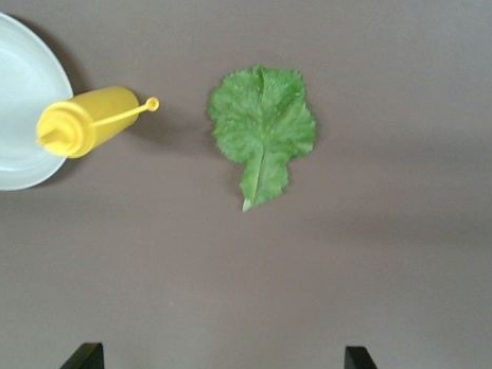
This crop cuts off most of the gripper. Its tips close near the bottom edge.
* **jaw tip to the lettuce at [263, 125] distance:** 33 cm
